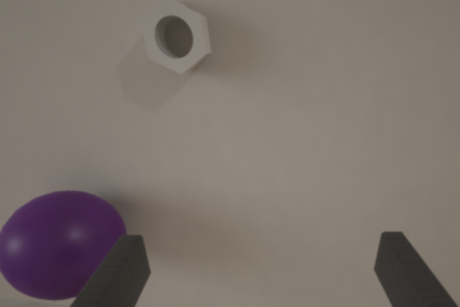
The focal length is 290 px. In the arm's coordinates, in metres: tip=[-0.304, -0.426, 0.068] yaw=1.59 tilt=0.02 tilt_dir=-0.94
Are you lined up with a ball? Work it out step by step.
Ball: pixel (58, 243)
Where the gripper would land: (263, 173)
Gap right in the picture ≈ -0.092 m
Gap up in the picture ≈ -0.012 m
Picture right, in the arm's axes = (cos(yaw), sin(yaw)) = (cos(1.59), sin(1.59)) = (-0.019, 1.000)
Picture up, in the arm's axes = (-sin(yaw), cos(yaw)) = (-1.000, -0.019)
Move = gap right × picture right + gap up × picture up = -0.092 × (-0.019, 1.000) + (-0.012) × (-1.000, -0.019) = (0.014, -0.092) m
Goal = tip + move = (-0.304, -0.426) + (0.014, -0.092) = (-0.290, -0.518) m
Distance to move = √(0.014² + (-0.092)²) = 0.093 m
Lined up (within 0.02 m)? 0.093 ≥ 0.02, so no
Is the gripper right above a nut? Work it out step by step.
Nut: pixel (157, 36)
Where the gripper would land: (263, 173)
Gap right in the picture ≈ -0.046 m
Gap up in the picture ≈ 0.071 m
Picture right, in the arm's axes = (cos(yaw), sin(yaw)) = (cos(1.59), sin(1.59)) = (-0.019, 1.000)
Picture up, in the arm's axes = (-sin(yaw), cos(yaw)) = (-1.000, -0.019)
Move = gap right × picture right + gap up × picture up = -0.046 × (-0.019, 1.000) + 0.071 × (-1.000, -0.019) = (-0.070, -0.047) m
Goal = tip + move = (-0.304, -0.426) + (-0.070, -0.047) = (-0.374, -0.473) m
Distance to move = √((-0.070)² + (-0.047)²) = 0.084 m
Lined up (within 0.02 m)? 0.084 ≥ 0.02, so no
